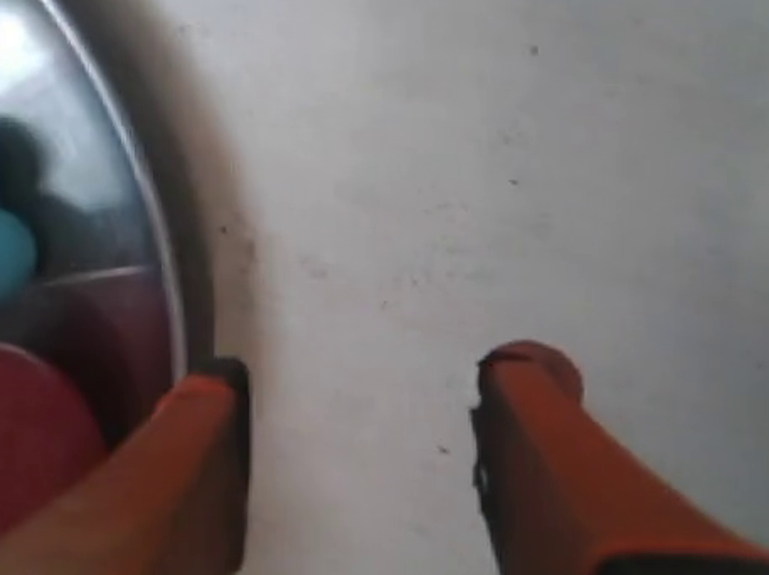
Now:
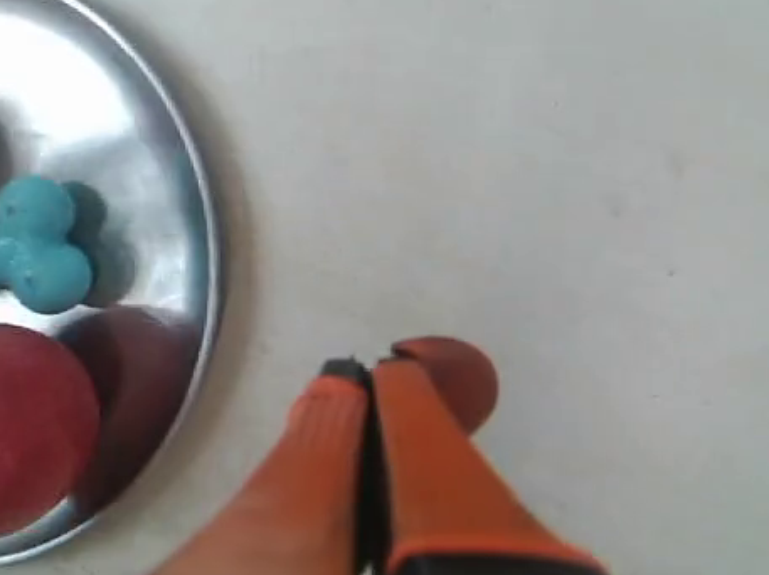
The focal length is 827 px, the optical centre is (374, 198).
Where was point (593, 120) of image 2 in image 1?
out of view
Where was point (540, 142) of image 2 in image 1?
out of view
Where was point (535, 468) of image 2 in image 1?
out of view
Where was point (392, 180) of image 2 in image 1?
out of view
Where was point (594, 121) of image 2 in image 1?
out of view
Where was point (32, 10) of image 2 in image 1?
out of view
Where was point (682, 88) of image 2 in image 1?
out of view
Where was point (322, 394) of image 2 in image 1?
on the gripper
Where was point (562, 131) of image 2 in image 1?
out of view
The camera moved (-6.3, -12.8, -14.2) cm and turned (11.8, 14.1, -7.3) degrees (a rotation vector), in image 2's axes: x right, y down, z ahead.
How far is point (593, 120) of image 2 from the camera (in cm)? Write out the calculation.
Match in image 1: out of view, so can't triangulate
Estimated depth ≈ 32.9 cm
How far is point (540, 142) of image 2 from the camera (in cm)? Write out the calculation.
Match in image 1: out of view, so can't triangulate
Estimated depth ≈ 33.4 cm
